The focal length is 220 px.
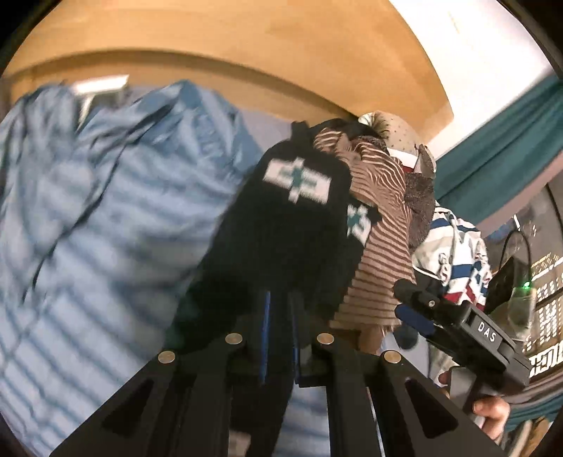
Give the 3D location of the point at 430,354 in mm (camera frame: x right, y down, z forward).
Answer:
(462, 346, 466)

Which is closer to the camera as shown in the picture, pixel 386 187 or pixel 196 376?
pixel 196 376

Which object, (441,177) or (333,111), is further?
(441,177)

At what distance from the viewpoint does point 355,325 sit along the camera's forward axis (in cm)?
30.5

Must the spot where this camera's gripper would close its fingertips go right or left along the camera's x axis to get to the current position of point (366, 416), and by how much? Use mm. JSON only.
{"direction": "right", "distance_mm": 24}

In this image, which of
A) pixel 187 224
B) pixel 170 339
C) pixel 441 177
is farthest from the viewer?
pixel 441 177

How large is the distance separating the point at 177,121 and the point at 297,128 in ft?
0.981

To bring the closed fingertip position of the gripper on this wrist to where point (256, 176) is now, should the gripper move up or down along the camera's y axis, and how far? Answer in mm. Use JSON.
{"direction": "up", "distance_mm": 107}

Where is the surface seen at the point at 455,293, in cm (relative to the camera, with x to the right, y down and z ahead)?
(52.3, 15.7, 46.5)

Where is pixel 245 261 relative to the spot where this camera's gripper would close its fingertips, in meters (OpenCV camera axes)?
(-0.031, -0.014, 0.081)

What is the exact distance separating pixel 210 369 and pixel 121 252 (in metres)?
0.196

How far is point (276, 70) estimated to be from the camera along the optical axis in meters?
0.354

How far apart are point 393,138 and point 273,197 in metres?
0.462

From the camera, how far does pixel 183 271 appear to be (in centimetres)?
23.0

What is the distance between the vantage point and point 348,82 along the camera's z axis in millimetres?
427

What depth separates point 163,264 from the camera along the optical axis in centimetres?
21.7

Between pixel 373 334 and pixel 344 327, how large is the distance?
0.241 feet

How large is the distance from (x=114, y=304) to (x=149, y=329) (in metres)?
0.046

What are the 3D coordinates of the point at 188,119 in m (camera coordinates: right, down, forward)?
(-0.150, -0.206, 0.307)

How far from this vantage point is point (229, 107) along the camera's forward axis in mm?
375

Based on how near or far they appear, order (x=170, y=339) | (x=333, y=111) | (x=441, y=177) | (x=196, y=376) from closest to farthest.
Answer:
(x=196, y=376) < (x=170, y=339) < (x=333, y=111) < (x=441, y=177)

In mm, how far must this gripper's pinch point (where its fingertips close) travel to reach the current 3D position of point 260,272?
81

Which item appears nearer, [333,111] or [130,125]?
[130,125]

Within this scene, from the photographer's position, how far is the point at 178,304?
0.704 ft

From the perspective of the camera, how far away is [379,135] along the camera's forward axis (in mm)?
476

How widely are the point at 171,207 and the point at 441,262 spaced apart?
0.665m

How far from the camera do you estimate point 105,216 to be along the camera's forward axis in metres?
0.193
